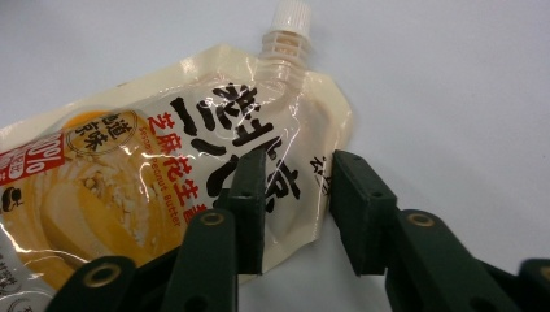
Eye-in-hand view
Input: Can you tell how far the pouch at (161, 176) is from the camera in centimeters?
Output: 9.7
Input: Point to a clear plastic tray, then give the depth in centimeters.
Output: Not visible
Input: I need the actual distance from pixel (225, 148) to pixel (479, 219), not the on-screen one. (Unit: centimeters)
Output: 10.1
